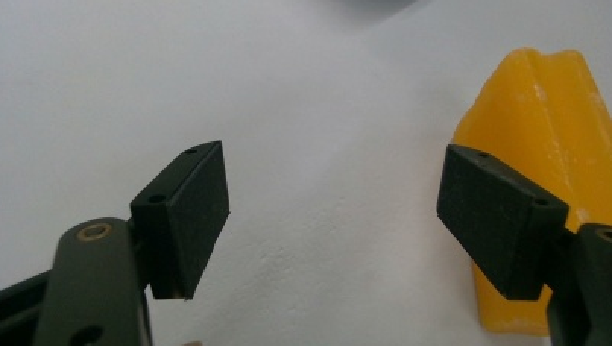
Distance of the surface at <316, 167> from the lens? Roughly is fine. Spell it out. Eighteen centimetres.
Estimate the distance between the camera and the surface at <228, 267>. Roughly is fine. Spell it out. Fifteen centimetres.
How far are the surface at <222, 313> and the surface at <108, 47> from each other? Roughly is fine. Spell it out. Nineteen centimetres.
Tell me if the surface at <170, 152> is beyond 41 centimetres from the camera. No.
